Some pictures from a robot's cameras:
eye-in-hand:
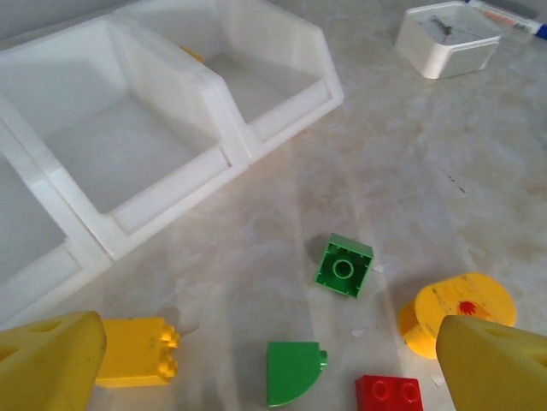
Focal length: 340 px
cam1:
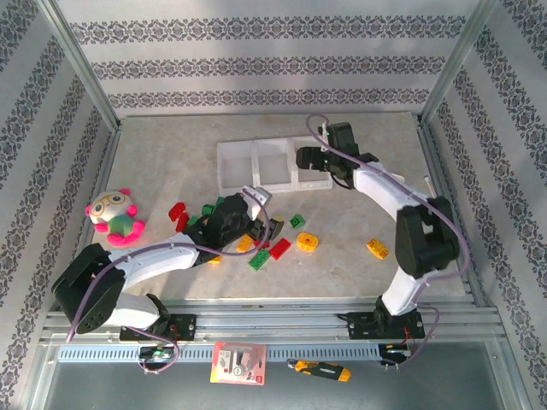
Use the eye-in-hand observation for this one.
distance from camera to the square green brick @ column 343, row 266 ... 9.1 inches
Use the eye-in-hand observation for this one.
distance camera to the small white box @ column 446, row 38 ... 14.9 inches
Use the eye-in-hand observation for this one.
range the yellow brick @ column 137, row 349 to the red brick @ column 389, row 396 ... 5.5 inches
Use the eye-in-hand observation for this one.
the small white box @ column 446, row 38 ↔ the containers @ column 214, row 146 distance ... 12.2 inches
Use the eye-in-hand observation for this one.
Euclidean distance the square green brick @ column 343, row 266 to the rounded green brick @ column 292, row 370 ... 3.1 inches
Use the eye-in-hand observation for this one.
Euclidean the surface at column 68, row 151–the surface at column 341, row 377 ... 11.4 inches
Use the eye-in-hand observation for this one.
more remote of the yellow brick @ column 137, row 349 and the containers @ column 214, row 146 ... the containers
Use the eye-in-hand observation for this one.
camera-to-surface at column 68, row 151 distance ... 11.8 inches
